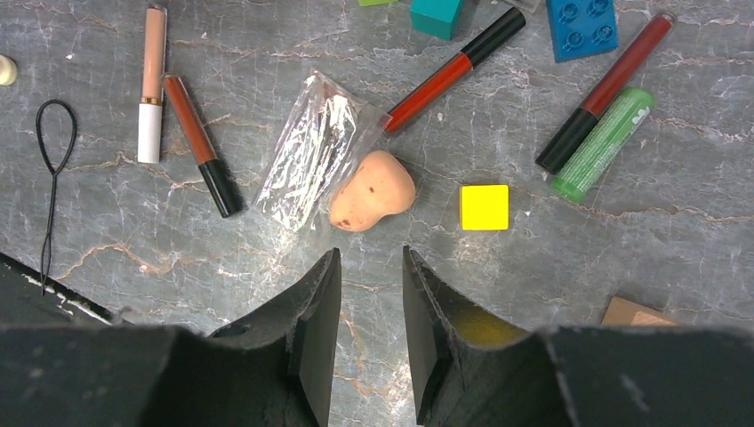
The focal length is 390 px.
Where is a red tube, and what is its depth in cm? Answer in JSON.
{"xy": [453, 70], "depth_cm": 22.5}
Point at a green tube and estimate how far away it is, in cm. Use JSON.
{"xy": [621, 120], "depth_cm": 20.8}
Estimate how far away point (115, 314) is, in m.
0.28
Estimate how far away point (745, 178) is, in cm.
21.7
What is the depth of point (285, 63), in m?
0.25
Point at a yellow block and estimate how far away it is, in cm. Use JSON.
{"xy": [483, 197], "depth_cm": 21.4}
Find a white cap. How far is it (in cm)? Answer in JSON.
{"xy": [150, 111], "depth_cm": 25.6}
